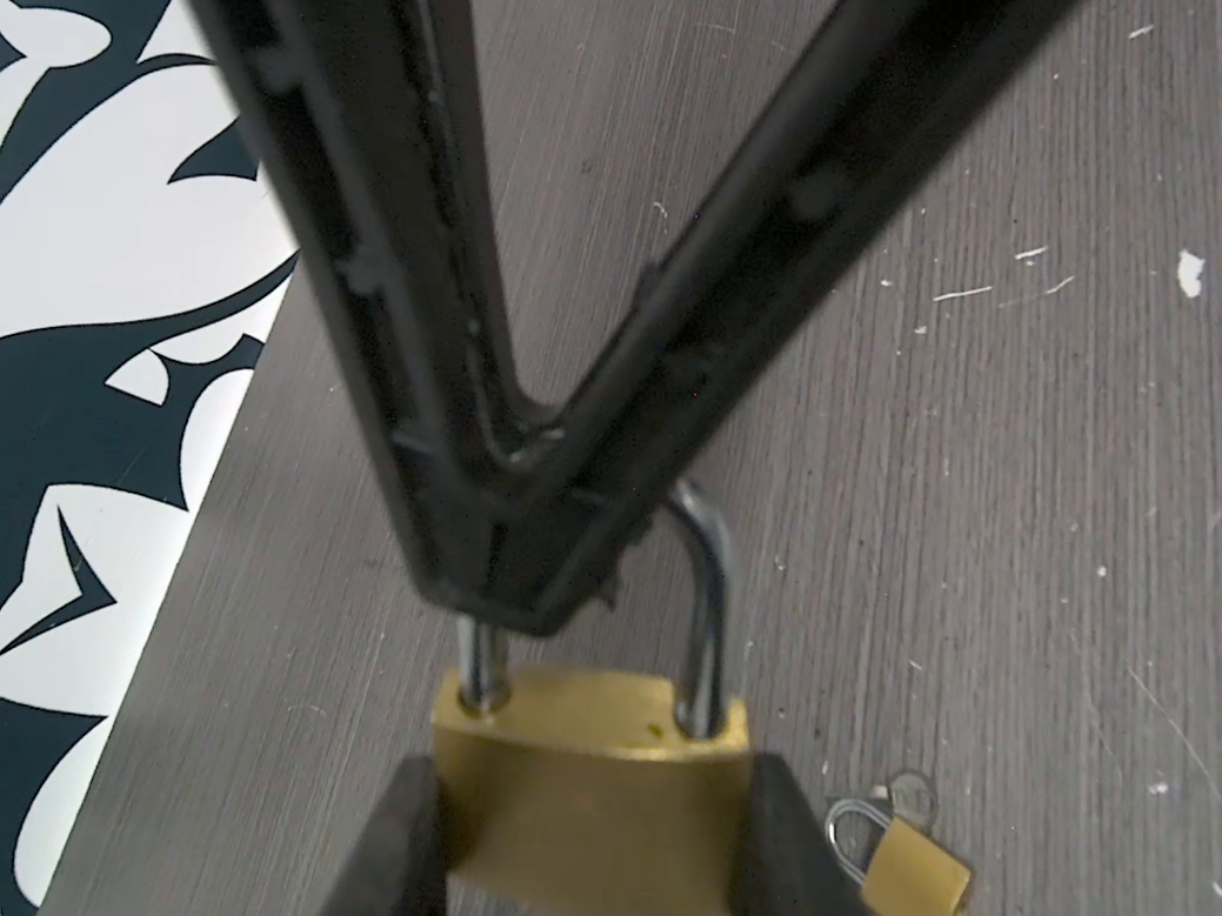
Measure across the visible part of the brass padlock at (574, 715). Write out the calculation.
Actual size ≈ 3.3 cm
Opposite edges: (434, 732), (725, 697)
Apparent size = sqrt((725 - 434)^2 + (732 - 697)^2) = 293 px
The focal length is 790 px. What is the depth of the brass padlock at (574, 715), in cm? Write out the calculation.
Depth = focal length * actual size / apparent size = 790 * 3.3 / 293 = 8.9 cm
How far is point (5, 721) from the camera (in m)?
0.457
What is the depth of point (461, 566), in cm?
7.2
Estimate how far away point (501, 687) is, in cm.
9.1
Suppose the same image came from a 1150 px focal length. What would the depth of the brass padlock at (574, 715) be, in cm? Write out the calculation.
Depth = focal length * actual size / apparent size = 1150 * 3.3 / 293 = 13.0 cm
